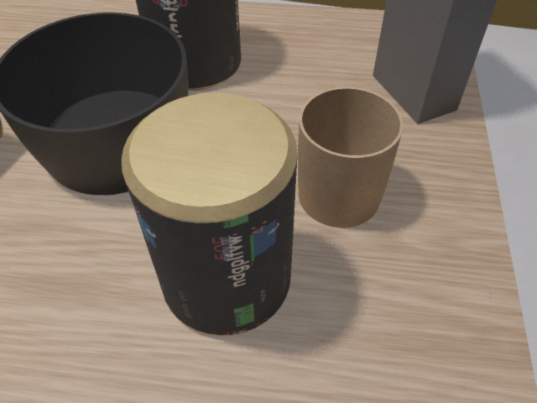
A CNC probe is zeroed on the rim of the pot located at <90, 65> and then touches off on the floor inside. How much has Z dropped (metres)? 0.059
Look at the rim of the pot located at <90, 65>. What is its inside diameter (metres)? 0.113
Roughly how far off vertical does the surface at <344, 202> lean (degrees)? 2
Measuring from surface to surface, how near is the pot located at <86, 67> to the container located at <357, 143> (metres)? 0.076
